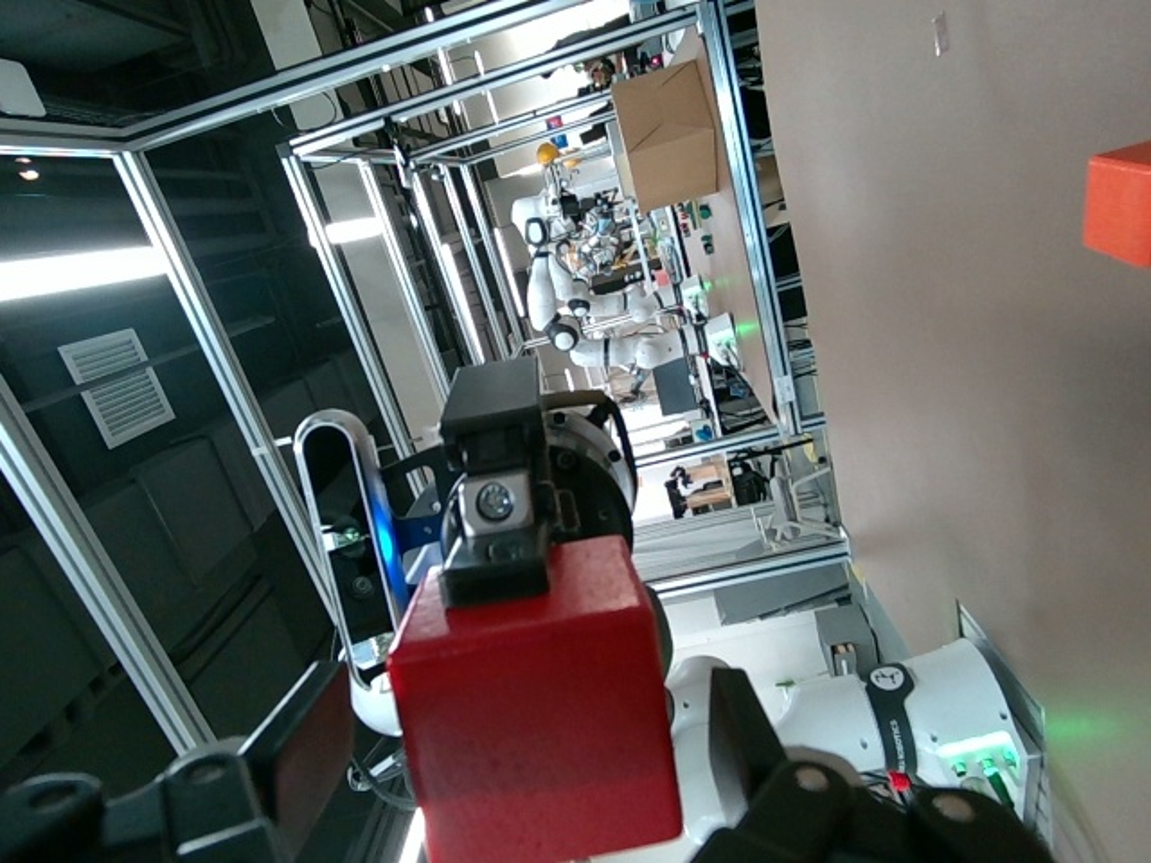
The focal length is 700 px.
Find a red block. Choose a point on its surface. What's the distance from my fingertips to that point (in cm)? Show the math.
Where the fingertips would meet: pixel (534, 687), depth: about 16.4 cm
Red block: pixel (533, 711), depth: about 15.6 cm
Ahead = object depth - fingertip depth = 15.6 - 16.4 = -0.8 cm
Right of the fingertips: about 0.0 cm
Down from the fingertips: about 0.3 cm
Distance = sqrt(ahead^2 + right^2 + down^2) = sqrt((-0.8)^2 + 0.0^2 + 0.3^2) = 0.9 cm
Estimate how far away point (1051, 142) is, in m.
0.465
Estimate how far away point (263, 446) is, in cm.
153.9
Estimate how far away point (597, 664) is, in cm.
15.5
